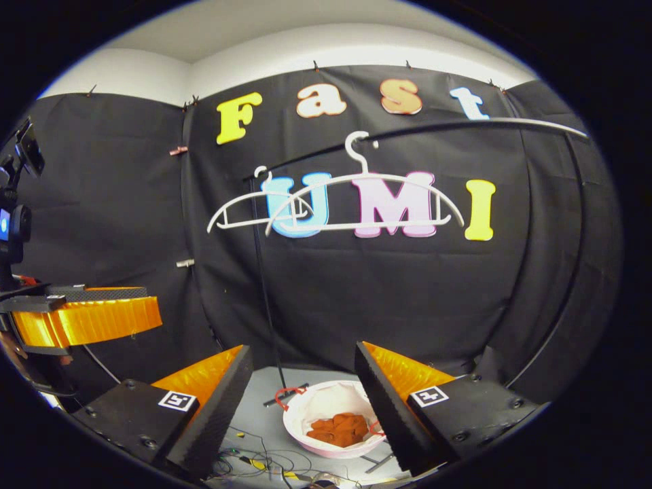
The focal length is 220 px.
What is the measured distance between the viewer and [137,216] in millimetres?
694

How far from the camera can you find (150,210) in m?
0.768

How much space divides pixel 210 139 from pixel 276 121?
383 millimetres

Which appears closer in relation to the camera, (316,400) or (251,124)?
(316,400)

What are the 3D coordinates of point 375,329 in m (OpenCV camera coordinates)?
(0.267, 0.487, 1.009)

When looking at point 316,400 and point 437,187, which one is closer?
point 316,400

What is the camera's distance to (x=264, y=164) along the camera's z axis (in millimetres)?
923

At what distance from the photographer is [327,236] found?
953 mm

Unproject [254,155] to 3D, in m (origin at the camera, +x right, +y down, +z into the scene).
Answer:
(-0.330, -0.491, 0.916)

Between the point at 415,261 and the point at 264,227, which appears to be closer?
the point at 415,261

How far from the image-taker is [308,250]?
984 millimetres

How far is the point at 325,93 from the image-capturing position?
2.596 feet

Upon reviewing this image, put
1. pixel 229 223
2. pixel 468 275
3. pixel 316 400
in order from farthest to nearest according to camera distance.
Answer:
pixel 229 223
pixel 468 275
pixel 316 400

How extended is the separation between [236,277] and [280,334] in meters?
0.453

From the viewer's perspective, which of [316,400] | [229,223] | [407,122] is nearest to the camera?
[316,400]

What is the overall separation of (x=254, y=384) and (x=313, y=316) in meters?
0.669

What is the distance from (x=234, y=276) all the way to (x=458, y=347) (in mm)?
1385

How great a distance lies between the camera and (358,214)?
0.914m

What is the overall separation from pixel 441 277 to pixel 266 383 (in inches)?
46.91

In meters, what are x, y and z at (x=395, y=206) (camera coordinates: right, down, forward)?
(0.293, -0.181, 0.860)

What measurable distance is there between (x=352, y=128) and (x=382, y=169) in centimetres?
25.0

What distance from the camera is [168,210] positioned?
0.885 m

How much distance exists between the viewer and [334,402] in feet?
2.085
